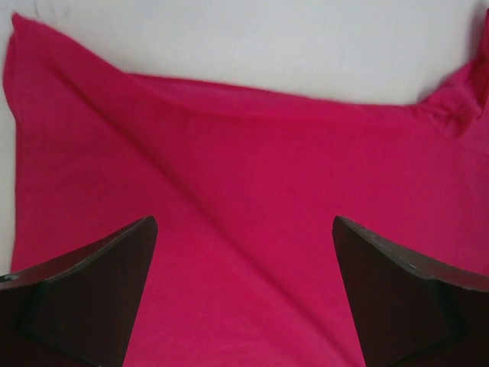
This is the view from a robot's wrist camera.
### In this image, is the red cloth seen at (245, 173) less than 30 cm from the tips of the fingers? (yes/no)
Yes.

